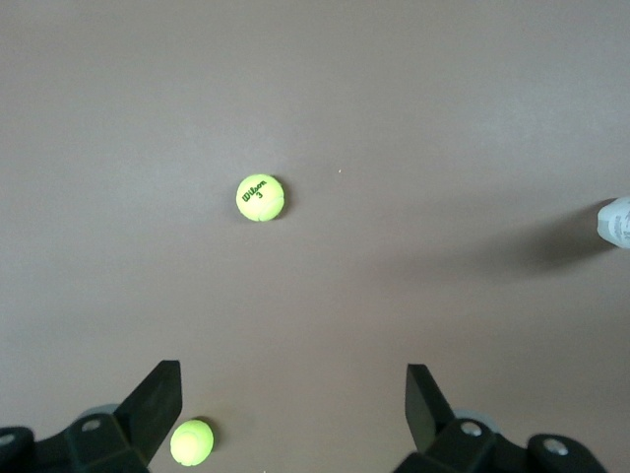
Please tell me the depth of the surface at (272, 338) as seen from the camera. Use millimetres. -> around 624 millimetres
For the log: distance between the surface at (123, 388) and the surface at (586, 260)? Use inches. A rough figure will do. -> around 31 inches
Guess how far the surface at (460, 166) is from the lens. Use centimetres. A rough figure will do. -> around 57 centimetres
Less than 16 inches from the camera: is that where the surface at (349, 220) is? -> no
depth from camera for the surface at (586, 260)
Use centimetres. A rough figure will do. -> around 57 centimetres
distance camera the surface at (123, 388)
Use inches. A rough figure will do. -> around 26 inches
